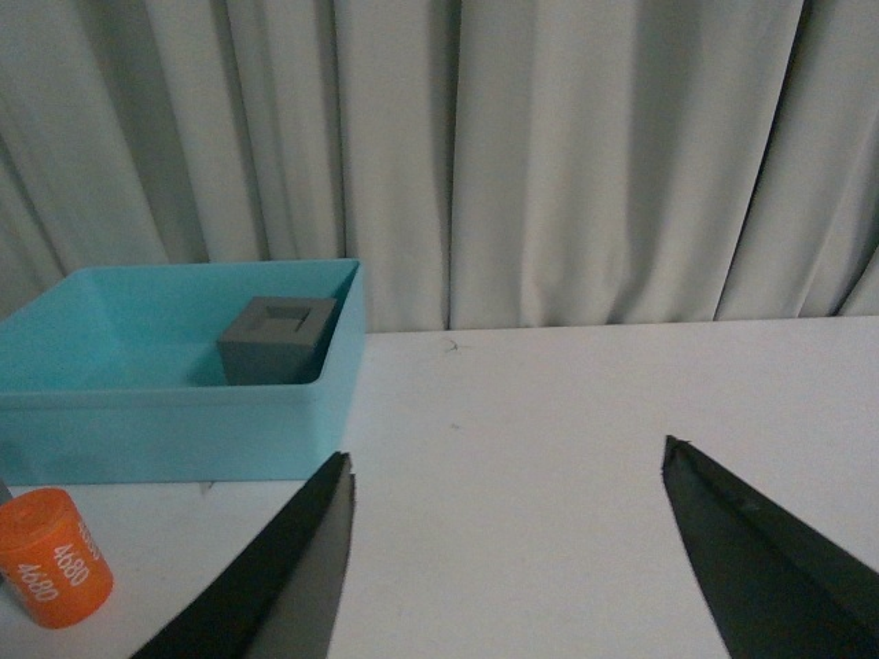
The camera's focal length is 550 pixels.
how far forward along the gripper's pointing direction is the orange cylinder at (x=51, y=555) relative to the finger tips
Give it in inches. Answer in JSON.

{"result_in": 5.3}

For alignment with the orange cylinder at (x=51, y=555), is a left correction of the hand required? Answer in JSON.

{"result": true}

